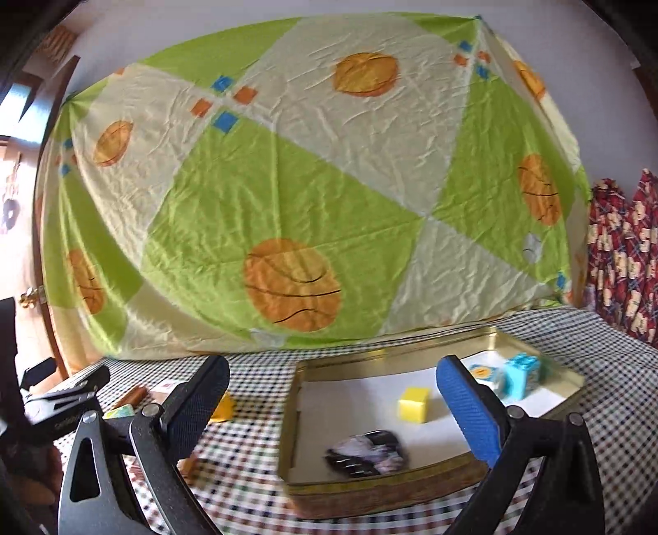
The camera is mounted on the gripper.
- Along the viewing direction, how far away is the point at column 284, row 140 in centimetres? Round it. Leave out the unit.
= 37
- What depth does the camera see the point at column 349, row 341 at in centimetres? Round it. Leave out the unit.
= 44
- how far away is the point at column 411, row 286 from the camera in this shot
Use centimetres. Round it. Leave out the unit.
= 41
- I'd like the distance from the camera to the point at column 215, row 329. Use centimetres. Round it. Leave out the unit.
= 45
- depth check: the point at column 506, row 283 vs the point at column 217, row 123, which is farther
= point at column 506, row 283
